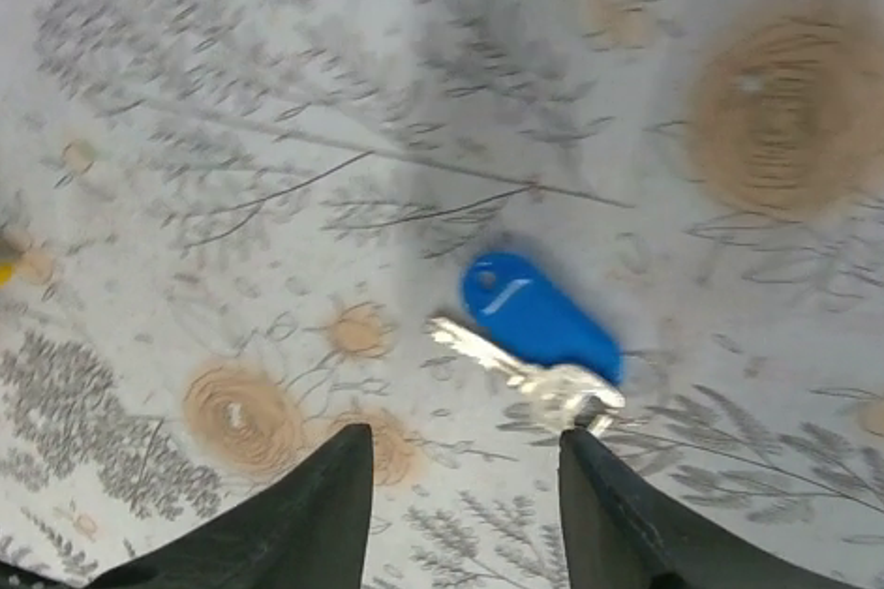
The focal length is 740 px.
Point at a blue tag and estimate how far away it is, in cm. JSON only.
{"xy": [526, 314], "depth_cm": 18.6}
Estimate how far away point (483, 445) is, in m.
0.21
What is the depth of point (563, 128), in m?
0.17
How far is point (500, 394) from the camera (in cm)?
20.1
